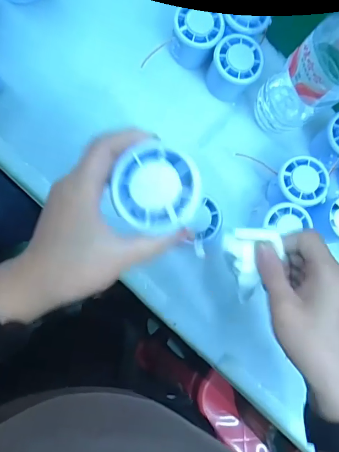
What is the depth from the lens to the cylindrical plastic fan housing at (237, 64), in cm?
44.8
